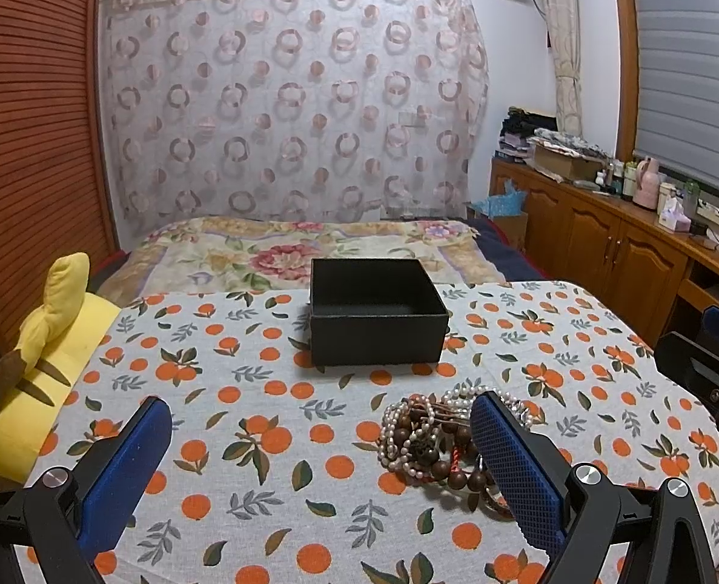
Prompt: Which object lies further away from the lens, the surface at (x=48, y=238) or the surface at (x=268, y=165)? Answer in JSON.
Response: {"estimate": "surface at (x=268, y=165)"}

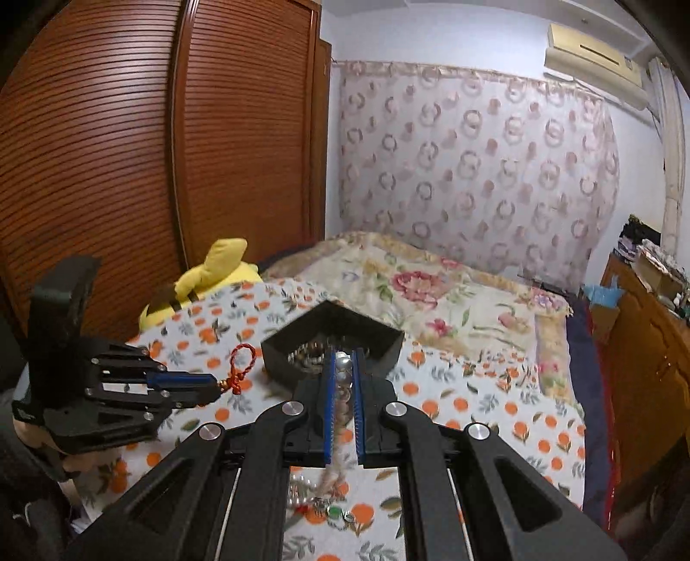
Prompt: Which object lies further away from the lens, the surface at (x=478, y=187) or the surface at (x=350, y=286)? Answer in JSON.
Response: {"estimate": "surface at (x=478, y=187)"}

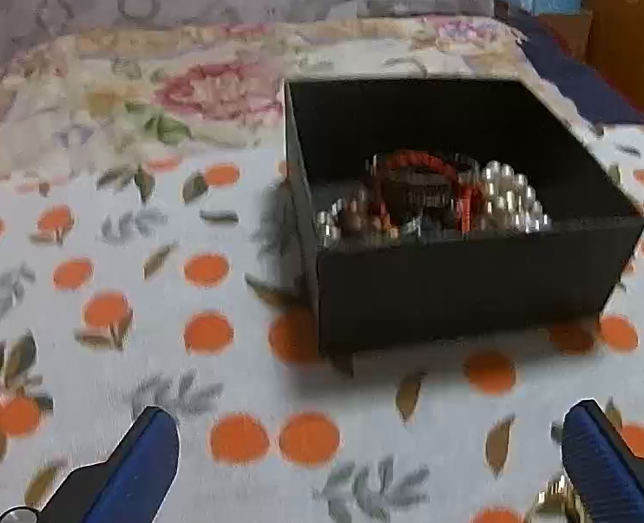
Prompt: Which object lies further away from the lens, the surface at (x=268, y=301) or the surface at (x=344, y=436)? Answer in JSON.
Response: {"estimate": "surface at (x=268, y=301)"}

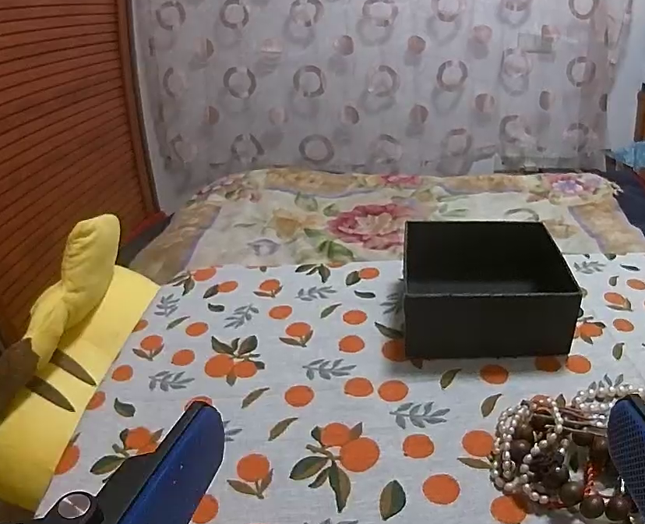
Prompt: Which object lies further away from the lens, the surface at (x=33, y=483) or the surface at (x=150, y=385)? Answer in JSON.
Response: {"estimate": "surface at (x=33, y=483)"}

